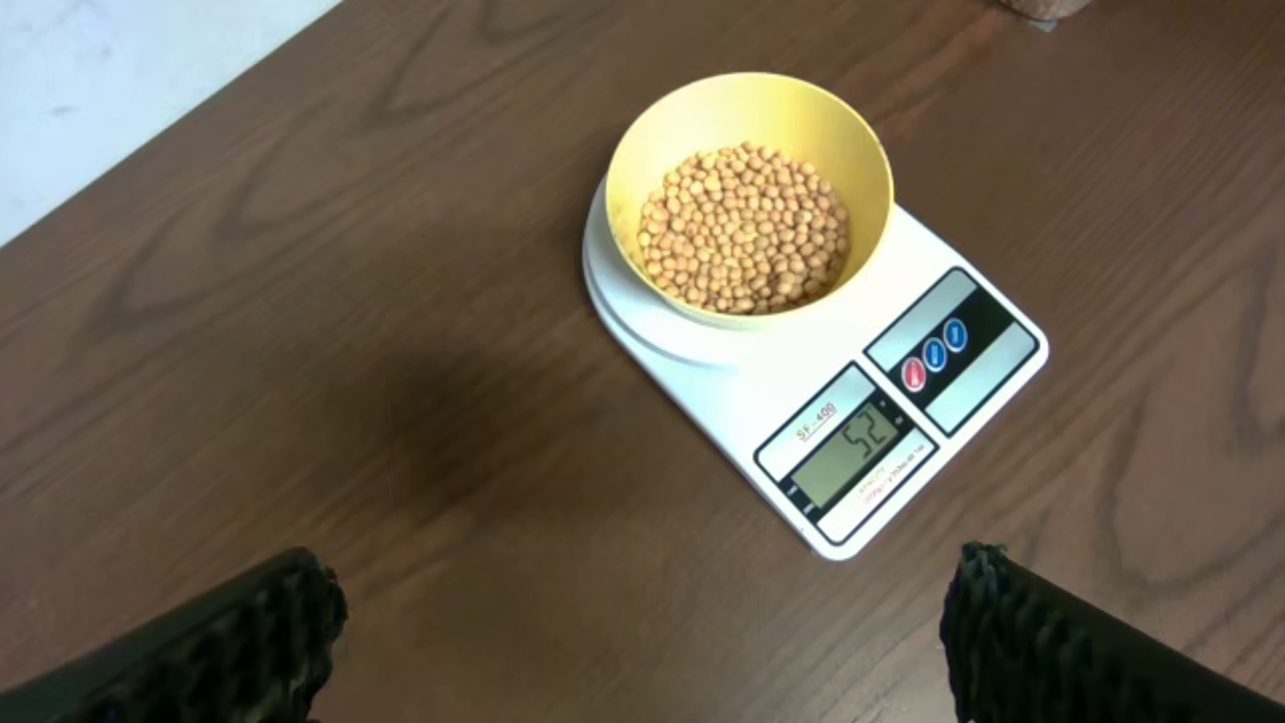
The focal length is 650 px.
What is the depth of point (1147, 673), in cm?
6.3
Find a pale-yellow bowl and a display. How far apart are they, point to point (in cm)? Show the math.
Pale-yellow bowl: at (769, 109), depth ~ 30.2 cm
Display: at (850, 450), depth ~ 29.7 cm
Gap across the image ~ 16.2 cm
Depth gap = 30.2 - 29.7 = 0.5 cm
Distance = sqrt(gap across the image**2 + depth gap**2) = sqrt(16.2**2 + 0.5**2) = 16.2 cm
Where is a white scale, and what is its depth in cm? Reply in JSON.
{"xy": [840, 402], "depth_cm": 30.2}
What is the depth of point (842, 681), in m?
0.278
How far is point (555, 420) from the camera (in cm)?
33.2
